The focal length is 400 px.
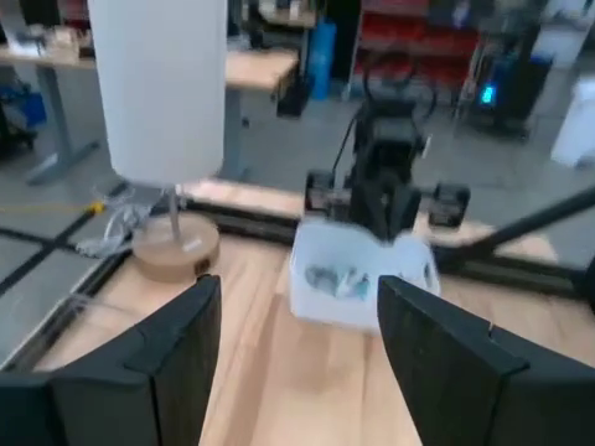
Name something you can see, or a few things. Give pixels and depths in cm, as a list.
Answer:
- white tray (353, 284): 61.8 cm

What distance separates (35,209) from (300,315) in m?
2.211

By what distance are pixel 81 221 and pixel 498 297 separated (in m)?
2.120

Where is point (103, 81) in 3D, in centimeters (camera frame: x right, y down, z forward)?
(-23.1, -16.8, 45.9)

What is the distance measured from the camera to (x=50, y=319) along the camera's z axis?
0.496 m

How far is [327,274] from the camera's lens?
630mm

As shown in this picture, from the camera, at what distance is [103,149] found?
2.918m

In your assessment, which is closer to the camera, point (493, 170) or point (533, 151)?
point (493, 170)

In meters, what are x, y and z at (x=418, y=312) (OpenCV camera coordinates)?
(0.025, 0.019, 0.085)

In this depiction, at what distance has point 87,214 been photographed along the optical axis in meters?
2.181

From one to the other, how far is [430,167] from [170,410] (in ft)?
10.997

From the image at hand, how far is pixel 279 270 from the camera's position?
650 mm

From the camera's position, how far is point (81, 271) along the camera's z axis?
1.794m

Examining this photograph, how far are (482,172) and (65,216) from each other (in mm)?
2949

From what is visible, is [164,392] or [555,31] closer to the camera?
[164,392]

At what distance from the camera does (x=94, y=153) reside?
2.845m

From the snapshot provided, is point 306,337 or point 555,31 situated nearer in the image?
point 306,337

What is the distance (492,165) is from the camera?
11.051 ft
